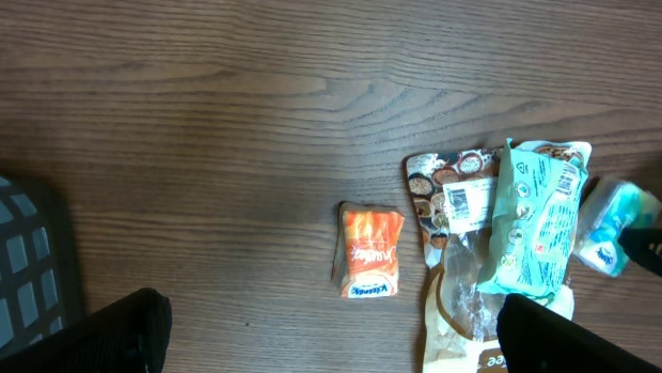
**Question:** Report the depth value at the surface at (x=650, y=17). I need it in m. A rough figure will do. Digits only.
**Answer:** 0.29

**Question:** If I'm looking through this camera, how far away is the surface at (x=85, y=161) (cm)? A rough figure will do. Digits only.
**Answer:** 28

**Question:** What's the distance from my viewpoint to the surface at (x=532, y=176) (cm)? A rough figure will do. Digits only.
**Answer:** 26

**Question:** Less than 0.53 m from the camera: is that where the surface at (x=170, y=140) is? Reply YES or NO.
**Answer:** YES

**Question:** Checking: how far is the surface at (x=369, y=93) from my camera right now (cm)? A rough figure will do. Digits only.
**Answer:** 29

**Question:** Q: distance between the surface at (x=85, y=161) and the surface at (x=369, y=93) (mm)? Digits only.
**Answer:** 240

